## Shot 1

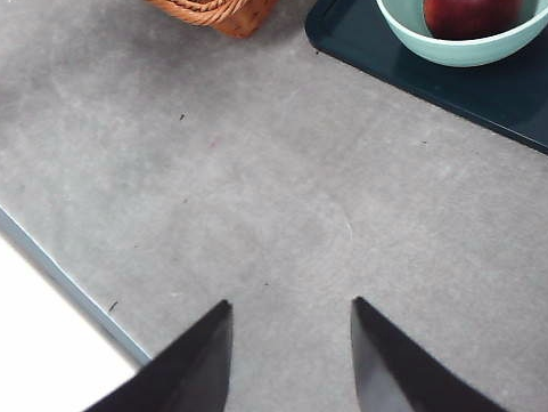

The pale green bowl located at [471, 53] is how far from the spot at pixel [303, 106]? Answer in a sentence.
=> They're about 5.1 inches apart.
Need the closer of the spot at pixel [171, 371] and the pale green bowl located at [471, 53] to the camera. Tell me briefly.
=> Going with the spot at pixel [171, 371].
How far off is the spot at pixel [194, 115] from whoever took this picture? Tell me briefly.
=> About 16.6 inches from the camera.
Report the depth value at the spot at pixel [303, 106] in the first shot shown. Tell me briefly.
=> 15.3 inches or so.
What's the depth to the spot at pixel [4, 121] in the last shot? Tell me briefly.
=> Close to 19.6 inches.
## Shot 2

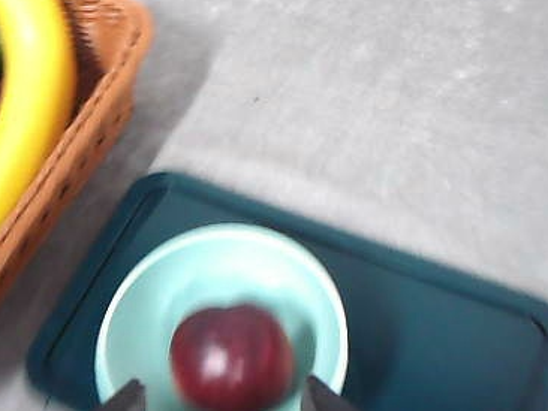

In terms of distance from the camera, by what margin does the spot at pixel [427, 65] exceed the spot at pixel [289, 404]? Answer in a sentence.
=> I'd say 4.6 inches.
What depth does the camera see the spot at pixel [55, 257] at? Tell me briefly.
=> About 16.3 inches.
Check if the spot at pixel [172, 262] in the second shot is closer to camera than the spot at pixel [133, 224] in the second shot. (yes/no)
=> yes
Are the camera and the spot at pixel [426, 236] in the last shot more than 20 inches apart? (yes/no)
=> no
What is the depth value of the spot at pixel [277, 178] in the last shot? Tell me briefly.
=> Around 16.6 inches.
